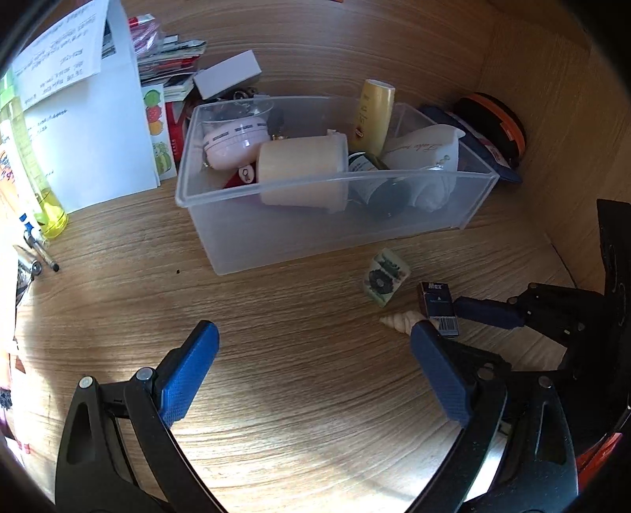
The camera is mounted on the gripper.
**Question:** Which is nearer to the camera, would you say: point (138, 179) or the small blue box at pixel (436, 304)?
**Answer:** small blue box at pixel (436, 304)

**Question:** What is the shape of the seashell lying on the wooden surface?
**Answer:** The seashell has a spiral, cone-like shape that tapers to a point.

**Question:** How far back from the lens is the seashell at pixel (400, 320), in cm?
**Answer:** 15.6

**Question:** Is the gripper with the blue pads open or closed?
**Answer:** It is open.

**Question:** How far into the scene is the cream tub at pixel (304, 165), counting from the camera, in cm?
**Answer:** 16.2

**Question:** Estimate the real-world distance between the cream tub at pixel (304, 165) and the seashell at pixel (400, 320). Give it in cm.
**Answer:** 12.7

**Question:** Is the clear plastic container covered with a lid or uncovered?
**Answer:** The clear plastic container is uncovered, with its contents exposed at the top.

